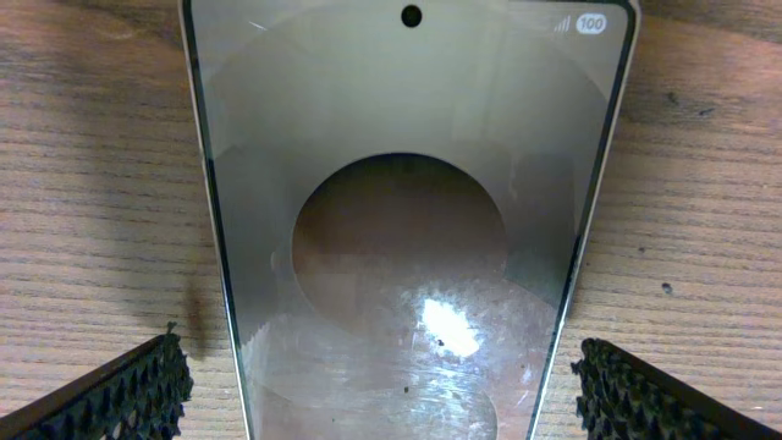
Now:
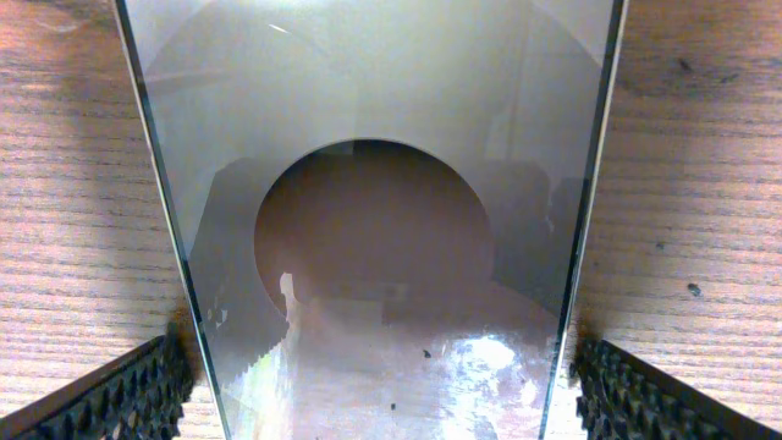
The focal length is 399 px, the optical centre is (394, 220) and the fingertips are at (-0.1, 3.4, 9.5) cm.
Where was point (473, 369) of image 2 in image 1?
[480, 356]
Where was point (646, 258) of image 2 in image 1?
[629, 260]
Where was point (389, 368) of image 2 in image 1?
[406, 354]
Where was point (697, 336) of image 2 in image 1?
[666, 328]
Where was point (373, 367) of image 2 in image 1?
[390, 353]
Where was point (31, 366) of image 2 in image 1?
[51, 353]
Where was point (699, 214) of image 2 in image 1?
[674, 224]
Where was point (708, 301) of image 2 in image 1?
[677, 298]
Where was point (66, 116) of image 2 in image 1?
[113, 117]
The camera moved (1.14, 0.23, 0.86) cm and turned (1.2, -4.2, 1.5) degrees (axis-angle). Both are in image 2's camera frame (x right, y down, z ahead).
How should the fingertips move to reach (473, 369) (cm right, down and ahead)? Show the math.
Match in image 1: (480, 356)
Lens distortion: small
Without the rotation = (480, 356) rotated by (-1.2, 4.2, -1.5) degrees = (516, 365)
Shift in x = 516 - 473 = 43 px
Pixels from centre = 516 - 394 = 122 px
Depth = (focal length * move right - pixels from centre * move ahead) / shift = (399 * 1.14 - 122 * 0.86) / 43 = (454.86 - 104.92) / 43 = 349.94 / 43 = 8.1 cm
Right of the camera = (x - centre x) * depth / focal length = (473 - 394) * 8.1 / 399 = 1.6 cm
Down from the camera = (y - centre y) * depth / focal length = (369 - 220) * 8.1 / 399 = 3.0 cm
Offset = (right, down, depth) - fingertips = (1.6, 3.0, 8.1) - (-0.1, 3.4, 9.5) = (1.7, -0.4, -1.4) cm
Would the fingertips close on that exact spot? yes
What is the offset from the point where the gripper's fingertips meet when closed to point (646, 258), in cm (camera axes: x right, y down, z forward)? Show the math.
Match in image 1: (629, 260)
Lens distortion: small
Without the rotation = (629, 260) rotated by (-1.2, 4.2, -1.5) degrees = (672, 264)
Shift in x = 672 - 646 = 26 px
Pixels from centre = 672 - 394 = 278 px
Depth = (focal length * move right - pixels from centre * move ahead) / shift = (399 * 1.14 - 278 * 0.86) / 26 = (454.86 - 239.08) / 26 = 215.78 / 26 = 8.3 cm
Right of the camera = (x - centre x) * depth / focal length = (646 - 394) * 8.3 / 399 = 5.2 cm
Down from the camera = (y - centre y) * depth / focal length = (258 - 220) * 8.3 / 399 = 0.8 cm
Offset = (right, down, depth) - fingertips = (5.2, 0.8, 8.3) - (-0.1, 3.4, 9.5) = (5.3, -2.6, -1.2) cm
Would the fingertips close on that exact spot? no
